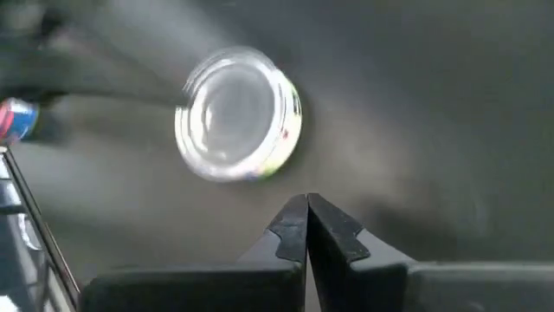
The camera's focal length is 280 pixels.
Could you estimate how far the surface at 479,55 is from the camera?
The surface at 479,55 sits about 16 centimeters away.
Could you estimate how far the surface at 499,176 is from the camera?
The surface at 499,176 sits about 15 centimeters away.
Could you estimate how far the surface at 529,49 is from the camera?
The surface at 529,49 sits about 15 centimeters away.
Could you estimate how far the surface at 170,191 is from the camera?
The surface at 170,191 sits about 25 centimeters away.
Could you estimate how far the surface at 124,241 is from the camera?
The surface at 124,241 sits about 26 centimeters away.
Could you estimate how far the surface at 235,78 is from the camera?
The surface at 235,78 sits about 18 centimeters away.
